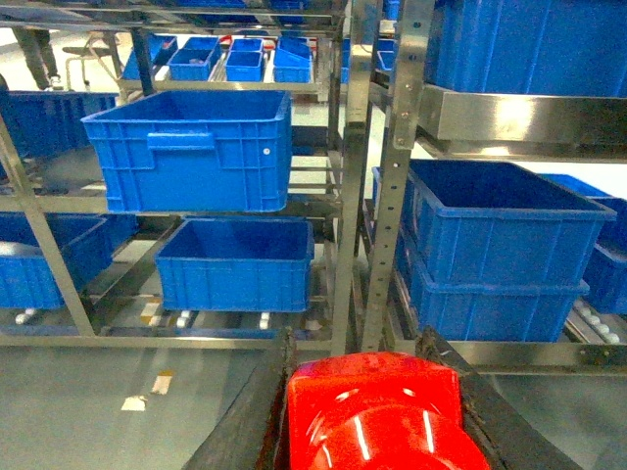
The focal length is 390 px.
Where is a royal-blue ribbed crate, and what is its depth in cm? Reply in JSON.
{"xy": [225, 263], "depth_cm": 103.7}
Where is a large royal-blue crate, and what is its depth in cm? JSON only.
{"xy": [26, 281], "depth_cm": 106.3}
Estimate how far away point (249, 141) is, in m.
0.64
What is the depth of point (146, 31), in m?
1.24
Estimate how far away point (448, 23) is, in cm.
63.6
